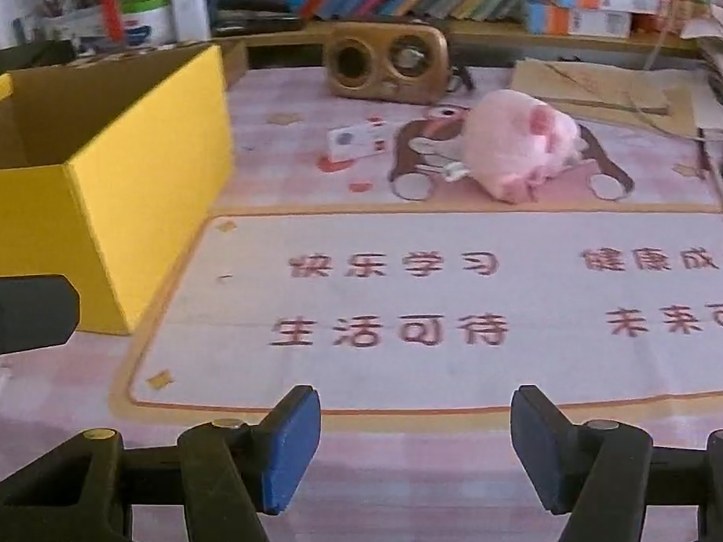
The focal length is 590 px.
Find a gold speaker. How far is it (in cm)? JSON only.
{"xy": [384, 61], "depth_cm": 60.0}
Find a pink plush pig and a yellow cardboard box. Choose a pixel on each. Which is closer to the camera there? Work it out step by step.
Pink plush pig: pixel (514, 142), depth ≈ 42.5 cm
Yellow cardboard box: pixel (91, 170), depth ≈ 28.0 cm
Comparison: 28.0 < 42.5
Answer: yellow cardboard box
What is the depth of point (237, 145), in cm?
55.1
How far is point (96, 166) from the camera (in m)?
0.286
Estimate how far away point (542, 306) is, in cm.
35.4
